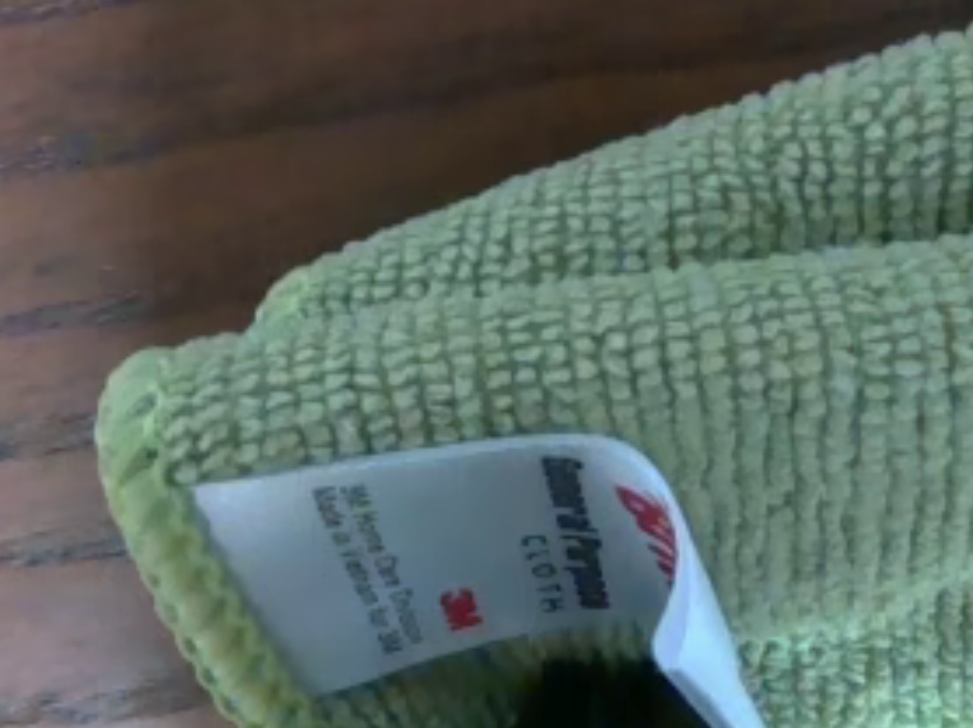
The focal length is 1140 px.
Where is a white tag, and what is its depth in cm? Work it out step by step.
Location: (418, 554)
Opposite edges: (203, 513), (721, 617)
Span in pixels = √((721 - 203)² + (617 - 513)²) = 528 px
True span ≈ 3.6 cm
Depth = focal length × true span / span in pixels = 1140 × 3.6 / 528 = 7.8 cm
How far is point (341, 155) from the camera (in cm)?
8.9
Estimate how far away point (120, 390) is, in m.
0.076
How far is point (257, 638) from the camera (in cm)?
8.1
